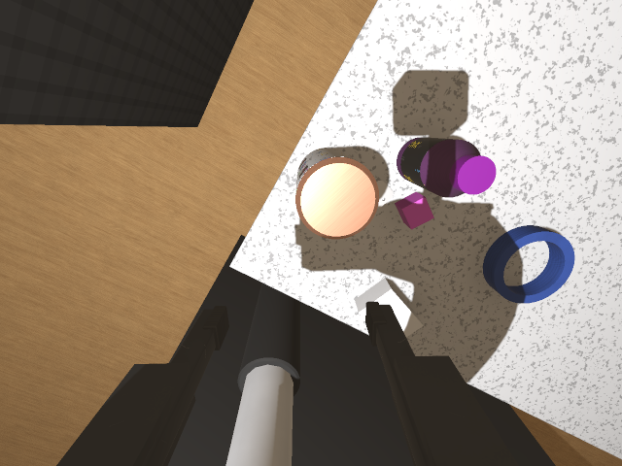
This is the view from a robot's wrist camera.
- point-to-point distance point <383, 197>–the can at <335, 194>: 14cm.
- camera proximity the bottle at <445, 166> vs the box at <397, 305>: The bottle.
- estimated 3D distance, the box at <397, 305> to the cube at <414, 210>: 12cm.
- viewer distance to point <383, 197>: 35cm.
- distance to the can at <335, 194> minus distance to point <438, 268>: -16cm.
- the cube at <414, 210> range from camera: 33cm.
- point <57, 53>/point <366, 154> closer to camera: Point <366, 154>.
